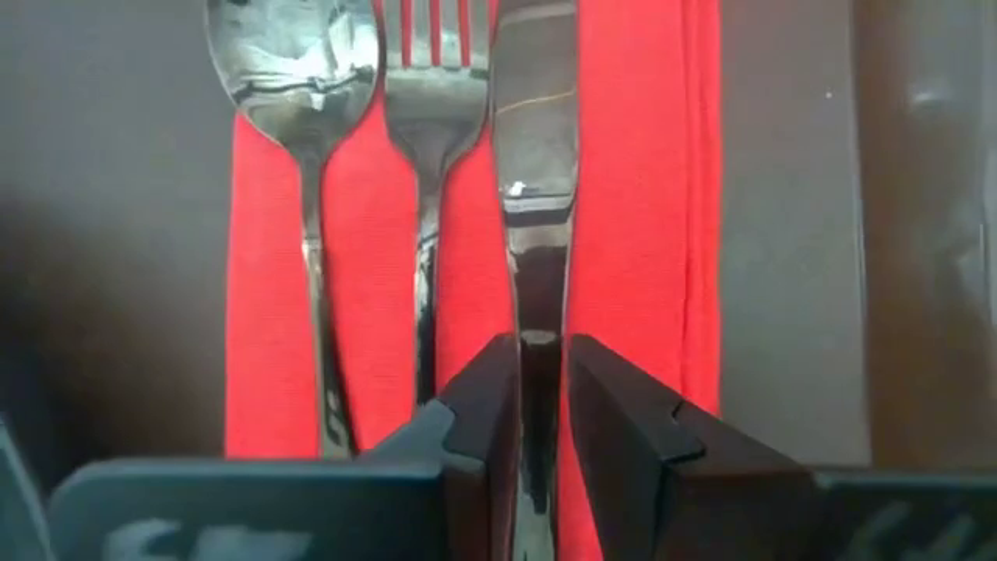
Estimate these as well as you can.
**How far back from the lens is the knife (cm)? Answer in JSON.**
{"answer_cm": 11.5}

**pointing line of jaws within 4 cm of the spoon
Answer in JSON.**
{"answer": false}

**Which way, and how far, should the hand shift sideways to be centered on the knife (cm)? Answer in JSON. Count right as positive.**
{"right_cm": -0.2}

**Robot, how far are your fingertips from the fork (cm)? Answer in JSON.**
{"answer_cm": 6.7}

**Left or right: where is the napkin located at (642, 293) relative to the jaws? Answer in JSON.**
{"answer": "right"}

**remaining fingertip advance to the spoon (cm)? Answer in JSON.**
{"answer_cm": 3.0}

**Tell me the distance from the viewpoint to the napkin. Report lengths in cm. Answer in JSON.**
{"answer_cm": 10.9}

